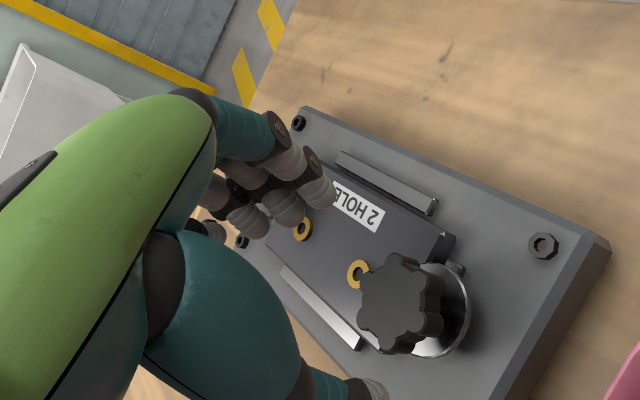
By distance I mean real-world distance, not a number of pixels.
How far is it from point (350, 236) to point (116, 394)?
215 mm

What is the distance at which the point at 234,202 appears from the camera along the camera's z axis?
212mm

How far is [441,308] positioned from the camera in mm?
229

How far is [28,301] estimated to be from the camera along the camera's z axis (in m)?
0.073

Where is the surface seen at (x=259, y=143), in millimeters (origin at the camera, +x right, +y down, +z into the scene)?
(-20, -19, 168)

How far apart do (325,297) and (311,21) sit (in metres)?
0.281

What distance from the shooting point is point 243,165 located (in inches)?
7.87

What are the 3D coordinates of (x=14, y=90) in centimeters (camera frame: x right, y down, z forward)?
(-120.8, -43.3, 200.9)

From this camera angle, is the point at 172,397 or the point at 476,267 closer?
the point at 476,267

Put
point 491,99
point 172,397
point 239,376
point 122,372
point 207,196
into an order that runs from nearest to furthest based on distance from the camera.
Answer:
point 122,372 < point 239,376 < point 207,196 < point 491,99 < point 172,397

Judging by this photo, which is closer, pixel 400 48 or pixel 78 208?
pixel 78 208

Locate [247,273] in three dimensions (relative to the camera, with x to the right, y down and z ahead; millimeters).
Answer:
(-15, 15, 106)

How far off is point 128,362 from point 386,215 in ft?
0.669

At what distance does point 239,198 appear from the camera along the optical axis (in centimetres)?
21.3

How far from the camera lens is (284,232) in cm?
33.7

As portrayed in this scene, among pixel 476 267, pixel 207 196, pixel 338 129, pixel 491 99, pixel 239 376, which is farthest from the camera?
pixel 338 129

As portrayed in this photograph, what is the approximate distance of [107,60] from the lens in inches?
89.36

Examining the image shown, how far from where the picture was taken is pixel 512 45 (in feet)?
0.981

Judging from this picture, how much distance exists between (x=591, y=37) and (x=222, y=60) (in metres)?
2.550

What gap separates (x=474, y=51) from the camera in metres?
0.319

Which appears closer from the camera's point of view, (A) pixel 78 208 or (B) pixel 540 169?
(A) pixel 78 208

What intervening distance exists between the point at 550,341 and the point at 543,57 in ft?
0.507

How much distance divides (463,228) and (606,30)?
0.126m
